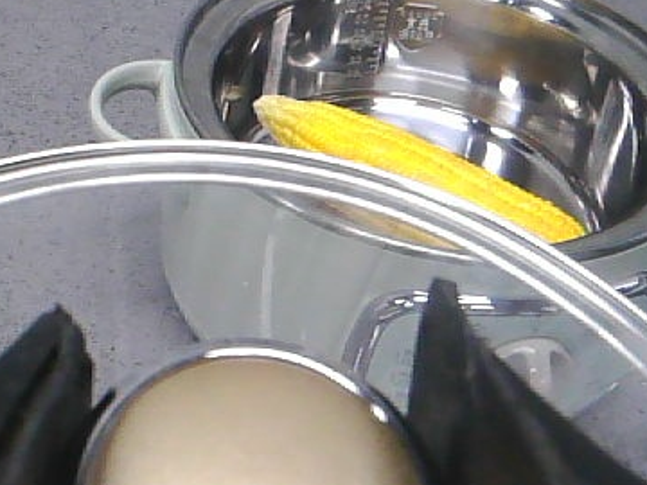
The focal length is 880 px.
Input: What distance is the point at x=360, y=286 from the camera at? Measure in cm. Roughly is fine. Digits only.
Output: 30
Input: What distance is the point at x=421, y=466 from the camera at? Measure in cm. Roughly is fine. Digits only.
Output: 10
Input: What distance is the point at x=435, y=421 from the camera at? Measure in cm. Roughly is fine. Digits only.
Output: 11
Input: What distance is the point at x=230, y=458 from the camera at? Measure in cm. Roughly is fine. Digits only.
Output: 10
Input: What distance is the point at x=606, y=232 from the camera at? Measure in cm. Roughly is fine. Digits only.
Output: 33
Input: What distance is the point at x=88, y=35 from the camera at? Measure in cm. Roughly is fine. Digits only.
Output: 62
